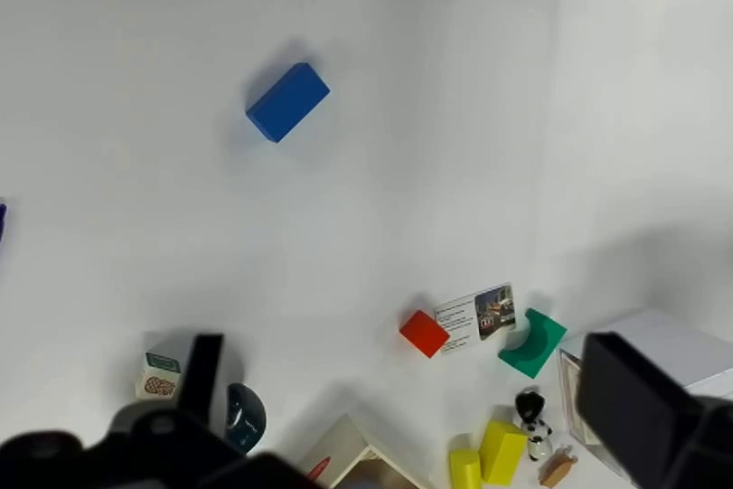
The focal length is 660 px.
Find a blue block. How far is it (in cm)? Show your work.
Pixel: (300, 90)
Opposite edges: (260, 129), (316, 74)
Size in pixels = √((316 − 260)² + (129 − 74)²) = 78 px
Physical size ≈ 6.2 cm
Depth = focal length × physical size ÷ size in pixels = 660 × 6.2 ÷ 78 = 52.5 cm
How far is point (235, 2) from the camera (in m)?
0.53
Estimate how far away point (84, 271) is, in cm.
55.2
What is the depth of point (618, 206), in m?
0.67
